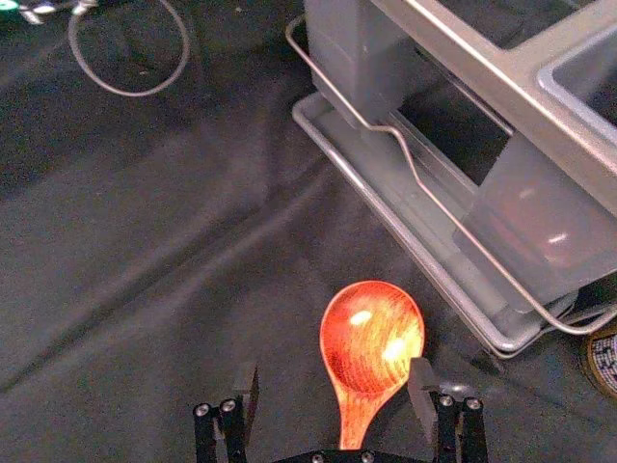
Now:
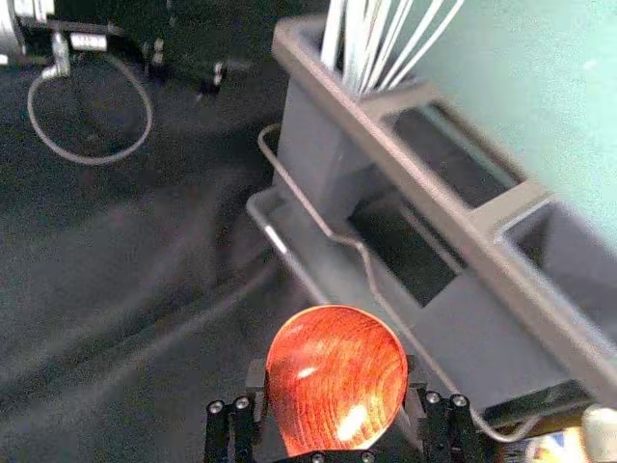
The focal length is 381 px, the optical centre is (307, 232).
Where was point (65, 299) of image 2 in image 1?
[140, 226]
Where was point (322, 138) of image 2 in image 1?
[342, 14]
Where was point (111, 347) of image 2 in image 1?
[182, 264]
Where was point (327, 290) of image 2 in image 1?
[378, 191]
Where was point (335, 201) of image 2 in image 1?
[376, 90]
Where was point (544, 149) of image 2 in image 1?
out of view
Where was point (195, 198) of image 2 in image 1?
[243, 117]
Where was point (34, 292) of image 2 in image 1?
[116, 223]
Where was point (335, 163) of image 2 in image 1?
[362, 42]
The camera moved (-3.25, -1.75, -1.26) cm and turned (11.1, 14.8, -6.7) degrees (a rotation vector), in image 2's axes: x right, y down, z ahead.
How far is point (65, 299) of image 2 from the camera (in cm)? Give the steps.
Same point in image 1: (140, 226)
Lens distortion: small
Without the rotation = (140, 226) rotated by (-11.1, -14.8, 6.7) degrees = (-1, 276)
Parallax in x = -1 - 65 = -66 px
Pixels from centre = -1 - 307 = -308 px
Depth = (focal length · move right - pixels from centre · move ahead) / parallax = (381 · (-3.25) - (-308) · (-1.26)) / (-66) = (-1238.25 - 388.08) / (-66) = -1626.33 / (-66) = 24.6 cm
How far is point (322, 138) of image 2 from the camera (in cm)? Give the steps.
Same point in image 1: (342, 14)
Lens distortion: small
Without the rotation = (342, 14) rotated by (-11.1, -14.8, 6.7) degrees = (263, 102)
Parallax in x = 263 - 322 = -59 px
Pixels from centre = 263 - 307 = -44 px
Depth = (focal length · move right - pixels from centre · move ahead) / parallax = (381 · (-3.25) - (-44) · (-1.26)) / (-59) = (-1238.25 - 55.44) / (-59) = -1293.69 / (-59) = 21.9 cm
